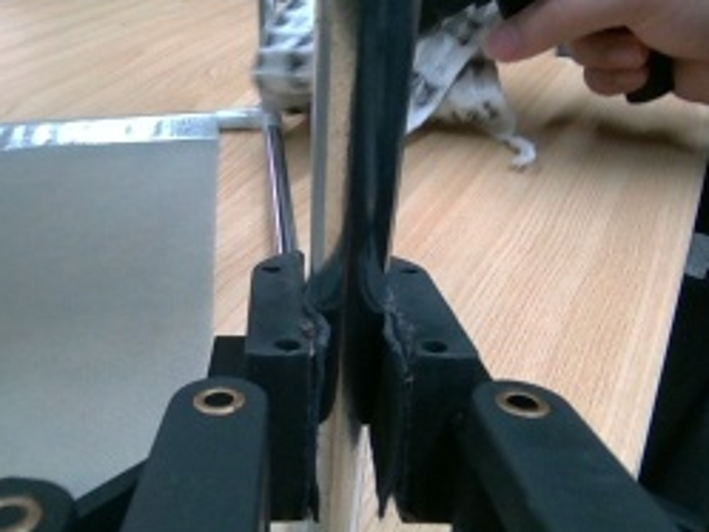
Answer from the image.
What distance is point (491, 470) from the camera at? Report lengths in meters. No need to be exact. Roughly 0.07 m from the viewpoint.
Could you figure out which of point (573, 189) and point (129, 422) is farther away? I'd go with point (573, 189).
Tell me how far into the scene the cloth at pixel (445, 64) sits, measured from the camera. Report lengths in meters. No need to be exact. I'd say 0.31 m.
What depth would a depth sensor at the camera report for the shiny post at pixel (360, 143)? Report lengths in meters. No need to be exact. Maybe 0.07 m.
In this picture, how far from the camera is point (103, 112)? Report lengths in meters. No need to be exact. The depth is 0.35 m.
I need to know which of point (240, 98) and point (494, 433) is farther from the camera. I think point (240, 98).
